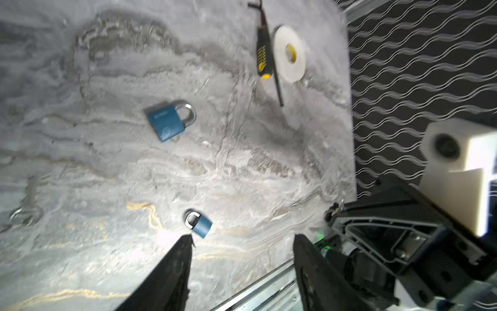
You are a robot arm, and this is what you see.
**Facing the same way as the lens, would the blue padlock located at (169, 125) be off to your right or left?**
left

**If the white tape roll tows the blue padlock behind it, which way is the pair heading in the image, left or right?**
right

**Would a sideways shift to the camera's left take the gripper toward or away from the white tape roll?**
away from

